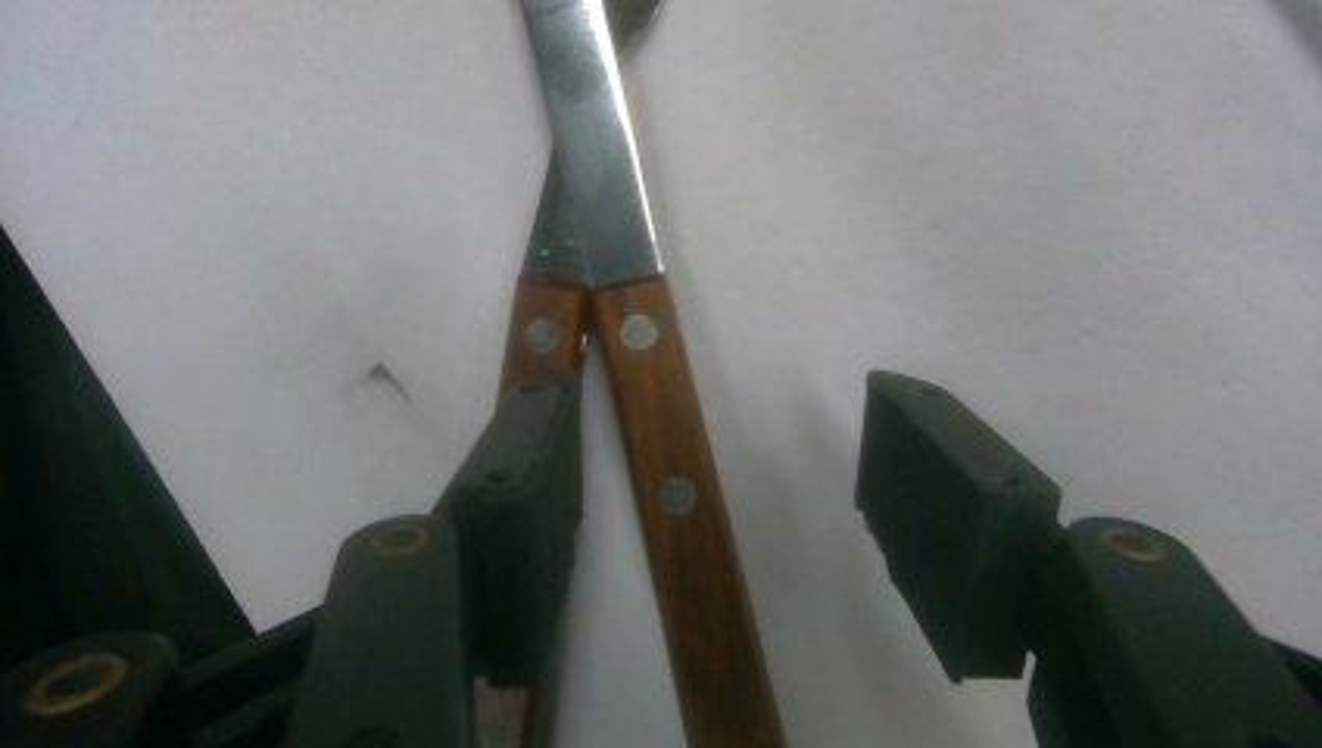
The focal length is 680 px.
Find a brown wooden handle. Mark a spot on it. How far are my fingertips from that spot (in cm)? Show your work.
Where the fingertips would meet: at (714, 414), depth ≈ 11.2 cm
Brown wooden handle: at (721, 684), depth ≈ 9.7 cm
Forward = object depth − fingertip depth = 9.7 − 11.2 = -1.5 cm
Right of the fingertips ≈ 0.0 cm
Down from the fingertips ≈ 3.8 cm
Distance = √(forward² + right² + down²) = √((-1.5)² + 0.0² + 3.8²) = 4.1 cm
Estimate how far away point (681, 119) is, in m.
0.127
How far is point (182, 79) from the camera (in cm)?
13.1
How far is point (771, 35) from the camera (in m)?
0.127
